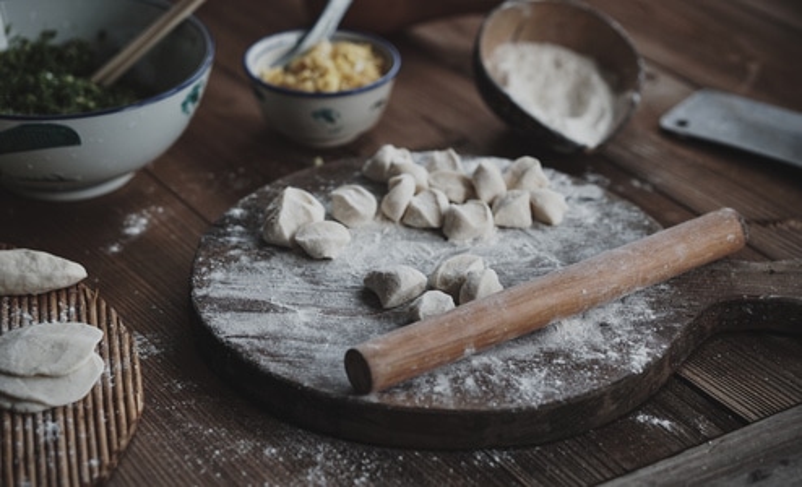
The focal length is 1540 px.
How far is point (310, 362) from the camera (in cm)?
91.8
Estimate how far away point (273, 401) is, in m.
0.918
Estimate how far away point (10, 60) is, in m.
1.149
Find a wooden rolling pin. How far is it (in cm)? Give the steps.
Pixel: (543, 302)
Opposite edges: (348, 377), (744, 224)
Span in pixels = √((744 − 348)² + (377 − 224)²) = 425 px
Actual span ≈ 25.9 cm
Depth = focal length × actual span / span in pixels = 1540 × 25.9 / 425 = 93.8 cm
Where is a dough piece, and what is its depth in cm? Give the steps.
Pixel: (289, 216)
Opposite edges: (263, 237), (314, 197)
Span in pixels = √((314 − 263)² + (237 − 197)²) = 65 px
Actual span ≈ 4.3 cm
Depth = focal length × actual span / span in pixels = 1540 × 4.3 / 65 = 101.9 cm
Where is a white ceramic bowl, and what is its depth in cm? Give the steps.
Pixel: (320, 106)
Opposite edges: (254, 86), (385, 103)
Span in pixels = √((385 − 254)² + (103 − 86)²) = 132 px
Actual span ≈ 10.2 cm
Depth = focal length × actual span / span in pixels = 1540 × 10.2 / 132 = 119.0 cm
